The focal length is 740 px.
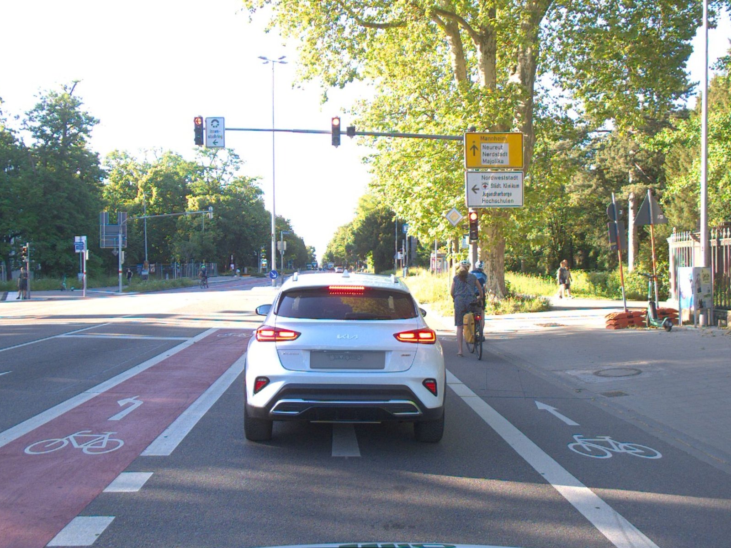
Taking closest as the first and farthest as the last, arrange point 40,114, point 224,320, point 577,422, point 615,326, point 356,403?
point 356,403 → point 577,422 → point 615,326 → point 224,320 → point 40,114

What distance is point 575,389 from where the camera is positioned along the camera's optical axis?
32.8 ft

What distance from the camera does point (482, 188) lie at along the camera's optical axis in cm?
2230

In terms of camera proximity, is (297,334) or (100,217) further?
(100,217)

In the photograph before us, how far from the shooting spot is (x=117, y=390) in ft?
30.5

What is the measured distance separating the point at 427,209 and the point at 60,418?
17.5 m

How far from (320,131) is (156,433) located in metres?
16.6

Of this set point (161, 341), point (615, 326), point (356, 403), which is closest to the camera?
point (356, 403)

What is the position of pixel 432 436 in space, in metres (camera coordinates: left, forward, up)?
(-0.59, 6.56, -1.37)

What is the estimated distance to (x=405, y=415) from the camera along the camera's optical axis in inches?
240

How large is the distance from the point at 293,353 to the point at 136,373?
5.58m

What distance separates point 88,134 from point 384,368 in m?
65.2

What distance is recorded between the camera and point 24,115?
199 ft

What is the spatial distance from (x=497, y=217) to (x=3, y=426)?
20.7m

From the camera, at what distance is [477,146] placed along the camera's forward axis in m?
22.3

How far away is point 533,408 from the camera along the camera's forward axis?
27.9 feet

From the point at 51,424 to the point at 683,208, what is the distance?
48.8 meters

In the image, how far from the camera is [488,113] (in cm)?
2598

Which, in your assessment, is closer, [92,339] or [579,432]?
[579,432]

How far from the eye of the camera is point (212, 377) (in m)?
10.5

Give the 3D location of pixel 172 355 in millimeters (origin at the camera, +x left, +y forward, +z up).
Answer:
(3437, 13064, -1379)

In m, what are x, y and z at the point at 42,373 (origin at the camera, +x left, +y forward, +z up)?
(4.76, 10.84, -1.40)

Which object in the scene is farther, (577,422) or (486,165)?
(486,165)
